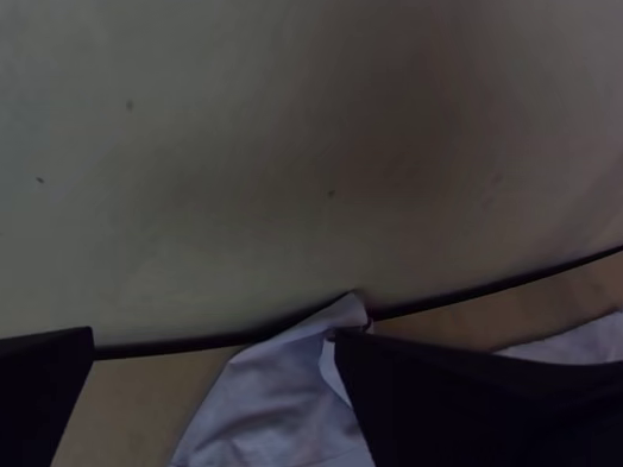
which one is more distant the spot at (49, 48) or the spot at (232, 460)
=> The spot at (232, 460).
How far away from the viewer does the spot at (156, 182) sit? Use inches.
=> 7.5 inches.
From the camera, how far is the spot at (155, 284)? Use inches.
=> 10.0 inches.
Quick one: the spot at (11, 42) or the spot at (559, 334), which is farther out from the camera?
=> The spot at (559, 334).
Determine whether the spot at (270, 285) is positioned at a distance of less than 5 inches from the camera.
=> No.
